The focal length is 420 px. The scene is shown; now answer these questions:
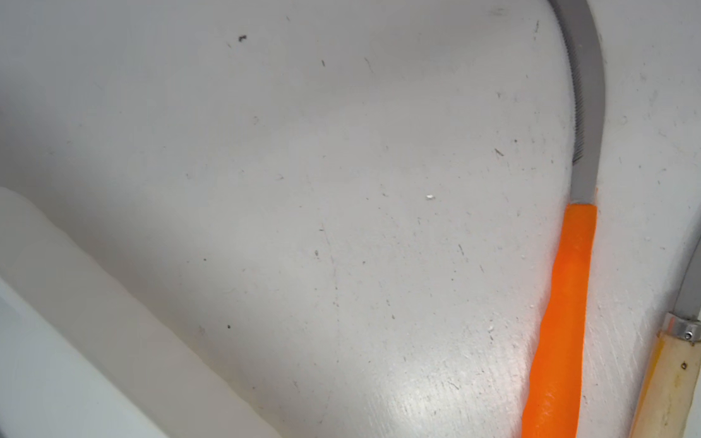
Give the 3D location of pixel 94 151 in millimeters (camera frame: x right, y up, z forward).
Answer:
(-152, 37, 270)

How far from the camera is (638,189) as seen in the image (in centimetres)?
19.5

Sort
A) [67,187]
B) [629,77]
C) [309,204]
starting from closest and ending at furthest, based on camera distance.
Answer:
[629,77]
[309,204]
[67,187]

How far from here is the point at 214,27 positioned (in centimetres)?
23.9

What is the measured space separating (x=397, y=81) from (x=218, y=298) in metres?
0.158

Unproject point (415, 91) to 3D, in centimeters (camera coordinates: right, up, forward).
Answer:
(3.4, 6.0, 21.6)

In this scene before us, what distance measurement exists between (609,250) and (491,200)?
0.063m

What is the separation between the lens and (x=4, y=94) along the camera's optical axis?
28.0 centimetres

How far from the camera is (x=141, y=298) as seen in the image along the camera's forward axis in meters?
0.275

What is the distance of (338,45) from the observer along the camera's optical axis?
22.3 centimetres

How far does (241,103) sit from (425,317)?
0.150m

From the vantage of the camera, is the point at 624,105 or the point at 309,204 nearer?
the point at 624,105

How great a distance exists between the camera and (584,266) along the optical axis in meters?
0.196

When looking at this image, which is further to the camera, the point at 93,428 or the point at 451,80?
the point at 93,428

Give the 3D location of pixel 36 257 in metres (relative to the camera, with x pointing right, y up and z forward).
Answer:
(-0.165, -0.020, 0.240)

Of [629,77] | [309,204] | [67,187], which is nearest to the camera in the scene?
[629,77]

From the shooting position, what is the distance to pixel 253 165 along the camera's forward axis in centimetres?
24.5

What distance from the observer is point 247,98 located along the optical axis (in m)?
0.240

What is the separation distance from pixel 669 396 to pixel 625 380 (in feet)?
0.077

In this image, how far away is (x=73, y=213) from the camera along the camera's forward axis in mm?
280

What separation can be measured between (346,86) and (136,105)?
12.6 cm

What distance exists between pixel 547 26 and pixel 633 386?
17.6 centimetres
